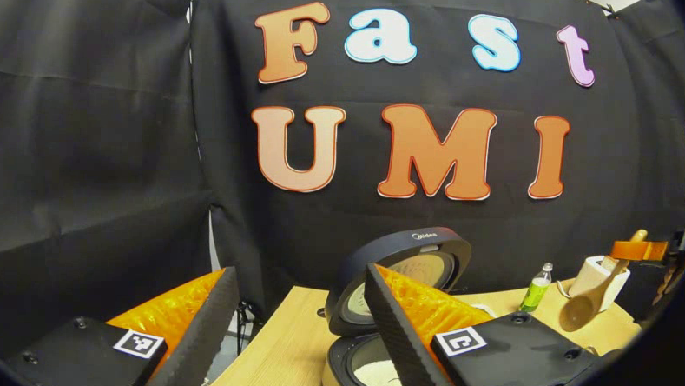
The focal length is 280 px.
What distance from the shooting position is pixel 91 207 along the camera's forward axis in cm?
46.5

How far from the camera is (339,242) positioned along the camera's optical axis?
972 millimetres

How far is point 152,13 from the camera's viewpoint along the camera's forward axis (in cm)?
57.6

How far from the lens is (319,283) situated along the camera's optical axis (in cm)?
104.8

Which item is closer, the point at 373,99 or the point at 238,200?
the point at 373,99

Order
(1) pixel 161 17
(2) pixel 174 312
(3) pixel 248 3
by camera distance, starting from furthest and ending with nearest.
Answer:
(3) pixel 248 3, (1) pixel 161 17, (2) pixel 174 312

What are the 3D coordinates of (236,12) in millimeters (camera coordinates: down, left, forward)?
(-793, 392, 808)

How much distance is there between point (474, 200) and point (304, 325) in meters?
0.674

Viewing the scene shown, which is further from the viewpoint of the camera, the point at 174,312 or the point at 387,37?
the point at 387,37

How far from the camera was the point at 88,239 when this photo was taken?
44.8 centimetres

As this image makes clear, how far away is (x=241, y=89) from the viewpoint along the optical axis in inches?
35.84

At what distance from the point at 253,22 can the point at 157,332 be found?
110.4cm

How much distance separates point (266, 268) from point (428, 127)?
902mm

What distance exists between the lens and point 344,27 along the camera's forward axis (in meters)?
0.786

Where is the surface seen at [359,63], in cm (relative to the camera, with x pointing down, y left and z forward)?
(-47.0, -7.0, 80.8)

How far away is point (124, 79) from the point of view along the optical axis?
539 mm

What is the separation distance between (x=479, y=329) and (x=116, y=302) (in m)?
0.837

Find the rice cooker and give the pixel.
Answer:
[373,376]
